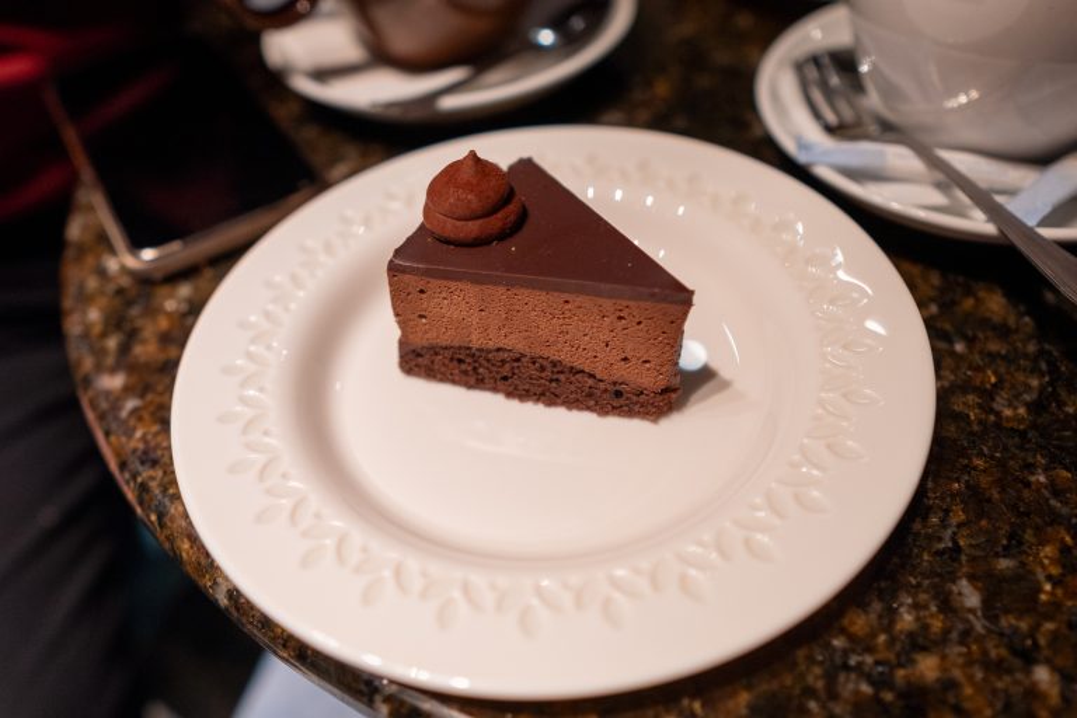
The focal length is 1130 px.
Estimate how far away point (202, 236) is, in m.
0.367
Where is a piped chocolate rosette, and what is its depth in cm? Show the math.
Pixel: (471, 202)
Opposite edges: (424, 205), (522, 201)
Apparent size = sqrt((522 - 424)^2 + (205 - 201)^2) = 98 px
Real size ≈ 2.7 cm
Distance from the camera = focal length * real size / apparent size = 1130 * 2.7 / 98 = 31.1 cm
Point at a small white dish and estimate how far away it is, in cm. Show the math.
Pixel: (554, 485)
Opposite edges: (178, 480), (930, 390)
Apparent size = sqrt((930 - 178)^2 + (480 - 390)^2) = 757 px
Real size ≈ 20.3 cm
Distance from the camera = focal length * real size / apparent size = 1130 * 20.3 / 757 = 30.3 cm
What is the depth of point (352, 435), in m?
0.323
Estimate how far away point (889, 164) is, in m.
0.345
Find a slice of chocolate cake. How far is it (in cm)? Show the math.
Pixel: (534, 296)
Opposite edges: (411, 234), (678, 372)
Apparent size = sqrt((678 - 411)^2 + (372 - 234)^2) = 301 px
Real size ≈ 8.5 cm
Distance from the camera = focal length * real size / apparent size = 1130 * 8.5 / 301 = 31.9 cm
